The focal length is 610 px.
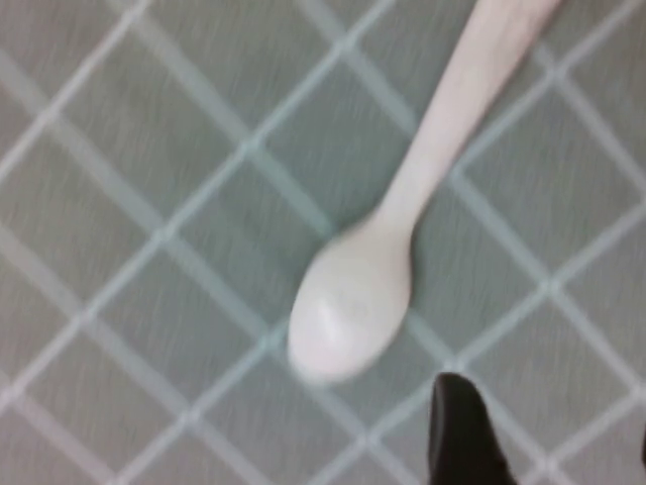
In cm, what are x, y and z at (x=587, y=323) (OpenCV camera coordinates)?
(9.3, 2.4, 21.4)

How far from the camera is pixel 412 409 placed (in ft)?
0.729

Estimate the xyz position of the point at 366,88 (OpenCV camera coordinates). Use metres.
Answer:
(0.015, -0.053, 0.194)

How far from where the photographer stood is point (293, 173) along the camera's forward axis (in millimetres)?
199

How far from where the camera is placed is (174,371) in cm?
21.6

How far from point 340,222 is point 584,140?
0.272 ft

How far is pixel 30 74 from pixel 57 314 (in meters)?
0.079

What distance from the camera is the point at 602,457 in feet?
0.740

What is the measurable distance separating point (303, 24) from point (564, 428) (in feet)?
0.547

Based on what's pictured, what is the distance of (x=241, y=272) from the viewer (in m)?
0.207

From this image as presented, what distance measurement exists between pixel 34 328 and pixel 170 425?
5.8 centimetres

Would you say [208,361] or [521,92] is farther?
[208,361]

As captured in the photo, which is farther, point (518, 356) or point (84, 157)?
point (518, 356)

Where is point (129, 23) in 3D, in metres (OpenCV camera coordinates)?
(-0.057, -0.069, 0.185)

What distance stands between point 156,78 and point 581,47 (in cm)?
13.2

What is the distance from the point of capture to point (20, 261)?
20.7 centimetres

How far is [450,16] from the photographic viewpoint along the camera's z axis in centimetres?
18.7

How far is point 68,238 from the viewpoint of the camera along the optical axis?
0.670 ft

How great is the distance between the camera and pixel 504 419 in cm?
22.3

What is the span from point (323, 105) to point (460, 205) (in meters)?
0.056

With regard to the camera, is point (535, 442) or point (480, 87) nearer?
point (480, 87)
